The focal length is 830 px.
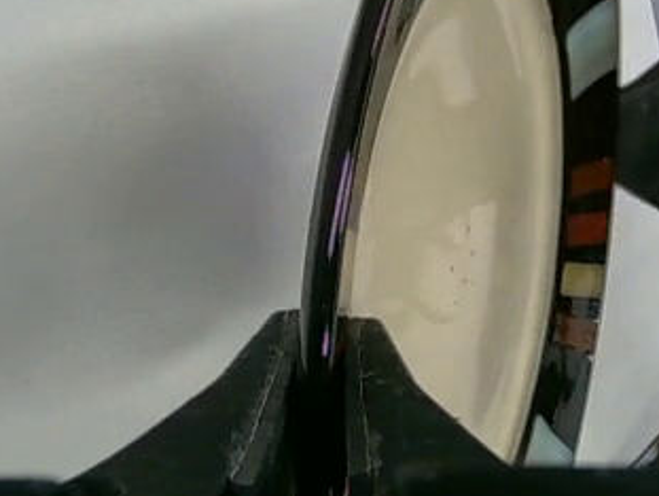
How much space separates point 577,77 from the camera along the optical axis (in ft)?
0.826

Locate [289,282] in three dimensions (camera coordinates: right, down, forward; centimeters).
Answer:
(-2.0, 1.7, 41.6)

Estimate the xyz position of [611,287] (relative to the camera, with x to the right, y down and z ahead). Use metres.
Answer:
(0.216, 0.030, 0.626)

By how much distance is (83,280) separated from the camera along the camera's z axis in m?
0.344

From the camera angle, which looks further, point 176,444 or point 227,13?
point 227,13

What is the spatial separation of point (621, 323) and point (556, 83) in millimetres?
433

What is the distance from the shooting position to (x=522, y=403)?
25.7 cm

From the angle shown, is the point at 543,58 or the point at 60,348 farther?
the point at 60,348

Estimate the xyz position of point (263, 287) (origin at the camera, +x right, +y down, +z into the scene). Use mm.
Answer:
(-32, 19, 406)

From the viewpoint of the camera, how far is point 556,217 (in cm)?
26.7

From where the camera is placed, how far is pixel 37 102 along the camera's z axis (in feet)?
1.091

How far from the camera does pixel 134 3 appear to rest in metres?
0.362

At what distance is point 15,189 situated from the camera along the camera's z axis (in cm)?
32.6

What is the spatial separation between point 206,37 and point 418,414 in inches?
12.68

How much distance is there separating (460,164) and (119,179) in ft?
0.625

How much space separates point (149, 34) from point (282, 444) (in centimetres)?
29.2

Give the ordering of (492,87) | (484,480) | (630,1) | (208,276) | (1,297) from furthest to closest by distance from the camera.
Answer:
(630,1), (208,276), (1,297), (492,87), (484,480)

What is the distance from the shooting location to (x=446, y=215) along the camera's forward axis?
20.9cm

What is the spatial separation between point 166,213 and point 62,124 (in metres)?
0.059

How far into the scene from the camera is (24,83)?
329mm

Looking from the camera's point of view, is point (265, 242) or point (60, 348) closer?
point (60, 348)

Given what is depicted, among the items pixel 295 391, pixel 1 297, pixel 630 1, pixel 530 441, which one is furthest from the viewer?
pixel 630 1

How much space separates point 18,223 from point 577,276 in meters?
0.212
